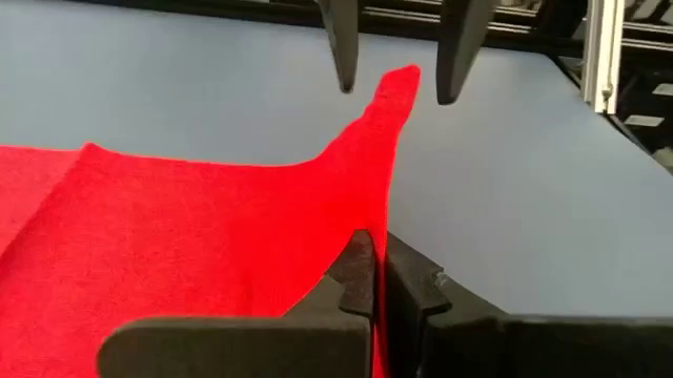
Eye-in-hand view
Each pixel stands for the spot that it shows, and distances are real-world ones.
* **the spot at (x=410, y=322) / the spot at (x=233, y=174) distance:** 14.1 centimetres
* **depth at the spot at (x=72, y=326):** 12.7 centimetres
* **the spot at (x=410, y=322) distance from viewpoint:** 6.6 centimetres
* **depth reading for the spot at (x=268, y=310):** 13.9 centimetres
